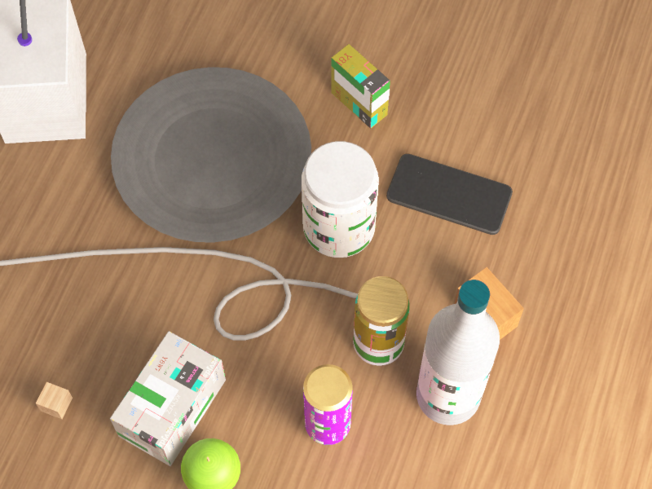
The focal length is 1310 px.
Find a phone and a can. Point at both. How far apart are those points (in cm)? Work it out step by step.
Phone: at (449, 194), depth ≈ 165.1 cm
Can: at (328, 404), depth ≈ 140.1 cm
Offset across the image ≈ 28.0 cm
Depth offset = 165.1 − 140.1 = 25.0 cm
Distance = √(offset across the image² + depth offset²) = √(28.0² + 25.0²) = 37.5 cm
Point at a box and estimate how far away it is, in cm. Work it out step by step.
Location: (169, 398)
Edge pixels: (137, 447), (200, 348)
Span in the image = √((200 − 137)² + (447 − 348)²) = 117 px
True span ≈ 13.3 cm
Distance from the camera = focal length × true span ÷ span in the image = 1310 × 13.3 ÷ 117 = 148.9 cm
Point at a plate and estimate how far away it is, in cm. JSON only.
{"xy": [210, 154], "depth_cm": 168.0}
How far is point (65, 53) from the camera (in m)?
1.59
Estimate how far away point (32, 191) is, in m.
1.66
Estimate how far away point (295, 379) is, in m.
1.55
